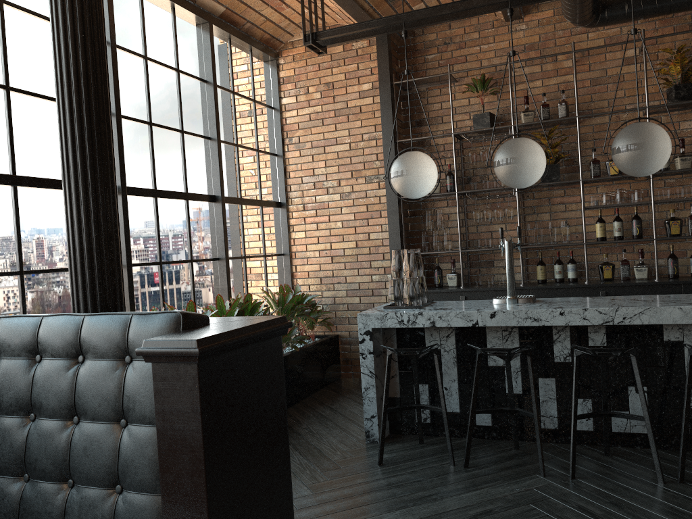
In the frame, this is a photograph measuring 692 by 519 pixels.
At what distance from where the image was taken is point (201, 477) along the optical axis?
146cm

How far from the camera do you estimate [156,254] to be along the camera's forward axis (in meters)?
4.60

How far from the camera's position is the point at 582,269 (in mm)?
5763

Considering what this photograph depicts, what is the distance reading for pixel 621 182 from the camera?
5.59 m

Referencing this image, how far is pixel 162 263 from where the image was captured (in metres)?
4.64

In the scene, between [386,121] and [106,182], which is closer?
[106,182]

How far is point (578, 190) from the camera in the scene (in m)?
5.74

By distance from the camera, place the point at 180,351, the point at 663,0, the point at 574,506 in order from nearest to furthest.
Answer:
the point at 180,351, the point at 574,506, the point at 663,0

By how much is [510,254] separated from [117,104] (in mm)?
2908

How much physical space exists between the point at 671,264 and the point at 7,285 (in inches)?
201

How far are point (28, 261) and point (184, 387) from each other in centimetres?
257

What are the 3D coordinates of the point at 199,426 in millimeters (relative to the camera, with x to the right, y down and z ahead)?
(-358, 406, 1461)

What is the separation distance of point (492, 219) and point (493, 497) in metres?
3.28

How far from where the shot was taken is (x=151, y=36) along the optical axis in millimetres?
4684

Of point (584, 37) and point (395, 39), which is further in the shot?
point (395, 39)

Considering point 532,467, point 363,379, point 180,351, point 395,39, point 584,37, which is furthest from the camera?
point 395,39

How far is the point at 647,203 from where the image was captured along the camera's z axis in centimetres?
551

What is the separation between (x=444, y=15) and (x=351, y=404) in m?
3.20

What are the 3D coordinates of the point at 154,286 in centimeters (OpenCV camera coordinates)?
(-146, 20, 455)

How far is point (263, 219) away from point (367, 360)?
99.0 inches

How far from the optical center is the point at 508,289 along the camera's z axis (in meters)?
4.07

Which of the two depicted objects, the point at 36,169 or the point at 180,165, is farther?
the point at 180,165

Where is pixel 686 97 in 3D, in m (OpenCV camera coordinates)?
(2.93, -1.39, 5.16)
